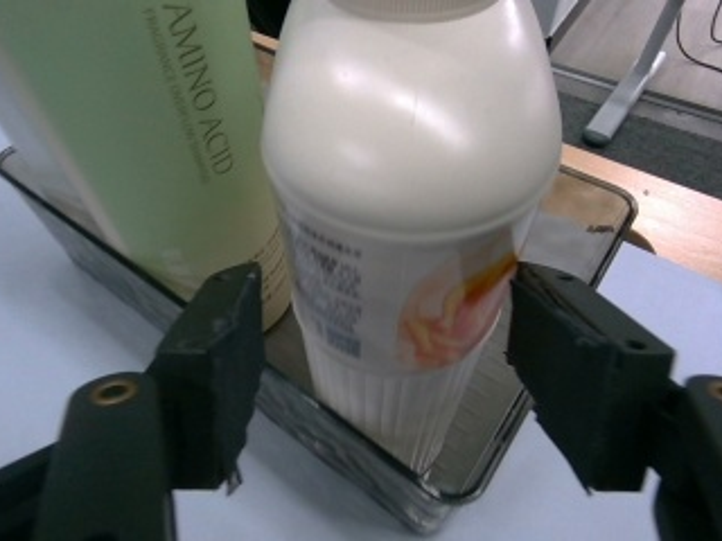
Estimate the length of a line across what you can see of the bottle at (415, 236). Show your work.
True span ≈ 4.9 cm
Endpoints: (285, 236), (524, 236)
Span in pixels = 524 - 285 = 239 px
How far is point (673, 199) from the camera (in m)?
0.33
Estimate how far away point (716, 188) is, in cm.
116.4
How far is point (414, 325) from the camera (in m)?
0.11
